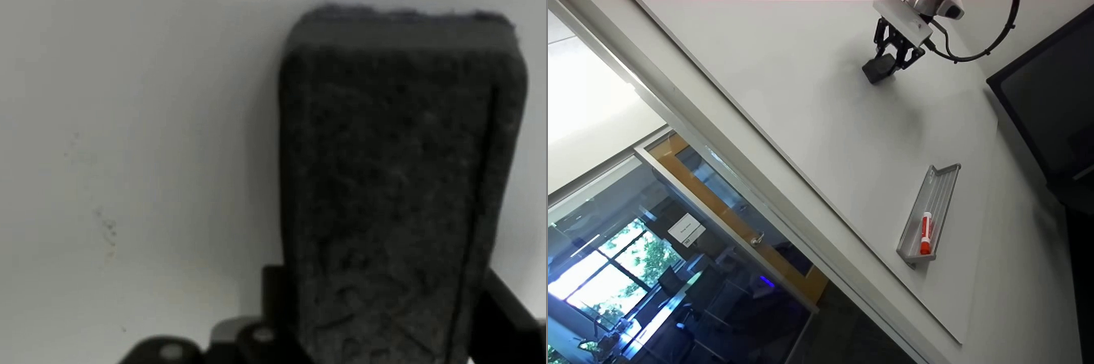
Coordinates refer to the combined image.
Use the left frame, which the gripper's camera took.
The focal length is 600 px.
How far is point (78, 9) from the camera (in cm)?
15.7
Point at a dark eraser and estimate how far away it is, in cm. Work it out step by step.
Location: (392, 169)
Endpoints: (280, 216), (496, 228)
Apparent span = √((496 − 280)² + (228 − 216)²) = 216 px
Real span ≈ 4.8 cm
Distance from the camera = focal length × real span ÷ apparent span = 600 × 4.8 ÷ 216 = 13.3 cm
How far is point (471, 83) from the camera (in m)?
0.12
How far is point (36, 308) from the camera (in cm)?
21.3
